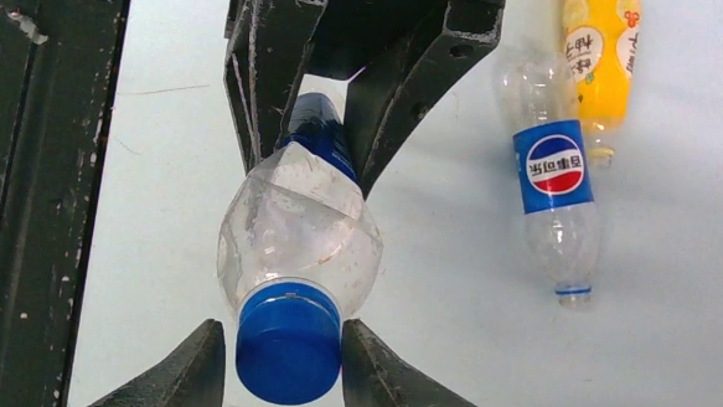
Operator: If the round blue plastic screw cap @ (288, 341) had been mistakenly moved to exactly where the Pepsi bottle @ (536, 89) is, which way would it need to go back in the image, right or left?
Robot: Left
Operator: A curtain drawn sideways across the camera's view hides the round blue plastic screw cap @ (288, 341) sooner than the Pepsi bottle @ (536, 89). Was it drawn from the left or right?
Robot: Left
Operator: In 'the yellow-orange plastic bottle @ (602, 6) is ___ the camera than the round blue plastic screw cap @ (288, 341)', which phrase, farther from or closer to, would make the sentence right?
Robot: Farther from
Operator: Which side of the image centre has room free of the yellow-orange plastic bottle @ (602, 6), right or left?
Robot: Left
